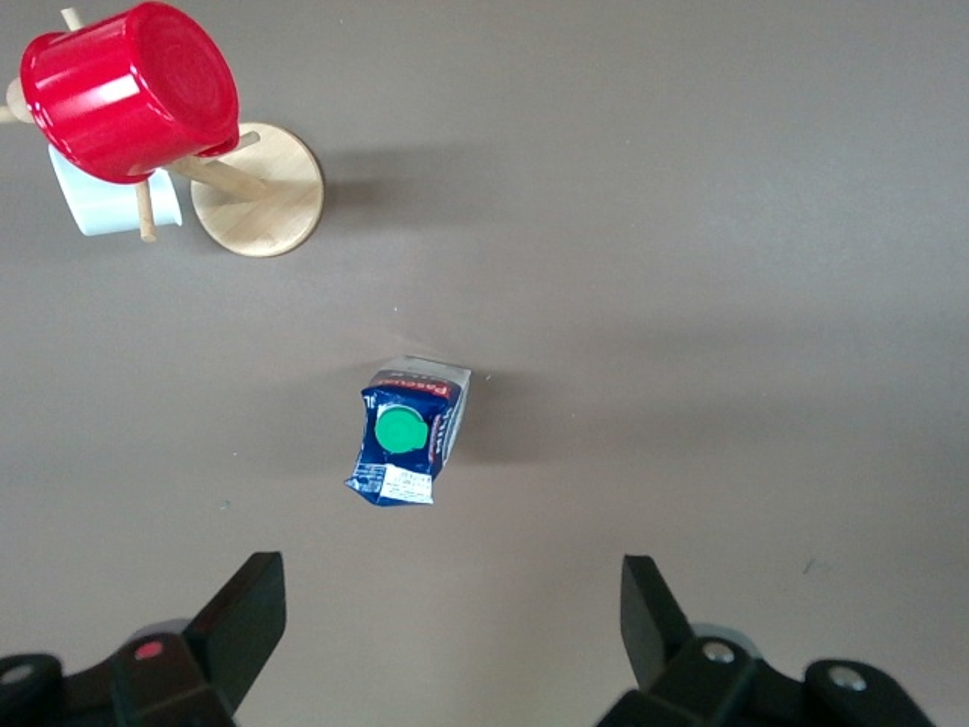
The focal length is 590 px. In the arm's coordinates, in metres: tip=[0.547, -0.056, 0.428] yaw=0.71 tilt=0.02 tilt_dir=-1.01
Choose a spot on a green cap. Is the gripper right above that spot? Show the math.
Green cap: pixel (401, 430)
Going straight down, the gripper lands at: (481, 385)
Offset right in the picture ~ -0.050 m
Offset up in the picture ~ -0.004 m
Picture right, in the arm's axes = (cos(yaw), sin(yaw)) = (cos(0.71), sin(0.71)) = (0.758, 0.652)
Picture up, in the arm's axes = (-sin(yaw), cos(yaw)) = (-0.652, 0.758)
Move = offset right * picture right + offset up * picture up = -0.050 * (0.758, 0.652) + (-0.004) * (-0.652, 0.758) = (-0.035, -0.036) m
Goal = tip + move = (0.547, -0.056) + (-0.035, -0.036) = (0.512, -0.092) m
Length of the move = sqrt((-0.035)**2 + (-0.036)**2) = 0.050 m
Lined up (within 0.02 m)? 0.050 >= 0.02, so no
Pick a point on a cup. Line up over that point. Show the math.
Cup: pixel (102, 205)
Going straight down, the gripper lands at: (481, 385)
Offset right in the picture ~ -0.253 m
Offset up in the picture ~ 0.153 m
Picture right, in the arm's axes = (cos(yaw), sin(yaw)) = (cos(0.71), sin(0.71)) = (0.758, 0.652)
Picture up, in the arm's axes = (-sin(yaw), cos(yaw)) = (-0.652, 0.758)
Move = offset right * picture right + offset up * picture up = -0.253 * (0.758, 0.652) + 0.153 * (-0.652, 0.758) = (-0.292, -0.049) m
Goal = tip + move = (0.547, -0.056) + (-0.292, -0.049) = (0.255, -0.105) m
Length of the move = sqrt((-0.292)**2 + (-0.049)**2) = 0.296 m
Lined up to begin with (within 0.02 m)? 0.296 >= 0.02, so no
